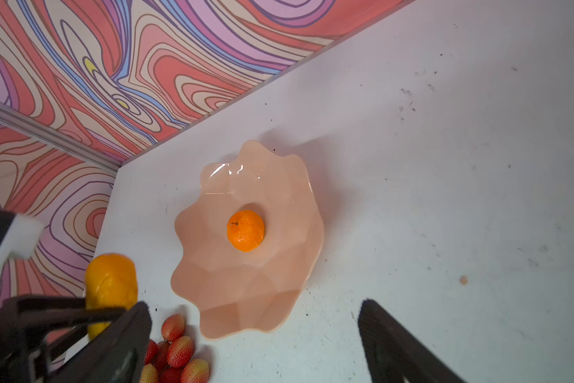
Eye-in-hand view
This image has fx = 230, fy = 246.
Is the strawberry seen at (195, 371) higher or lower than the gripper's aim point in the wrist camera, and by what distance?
Roughly 273 mm down.
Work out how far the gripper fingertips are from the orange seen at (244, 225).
That's about 253 mm.
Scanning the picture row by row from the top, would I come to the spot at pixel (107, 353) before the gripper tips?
No.
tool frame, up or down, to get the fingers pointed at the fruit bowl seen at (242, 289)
Move down.
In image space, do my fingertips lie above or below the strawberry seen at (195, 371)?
In the camera image, the fingertips are above the strawberry seen at (195, 371).
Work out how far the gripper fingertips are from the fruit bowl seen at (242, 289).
Distance is 264 mm.
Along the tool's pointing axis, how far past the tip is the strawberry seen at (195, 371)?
Around 113 mm to go.
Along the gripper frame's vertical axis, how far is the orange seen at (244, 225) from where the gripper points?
It's 125 mm down.
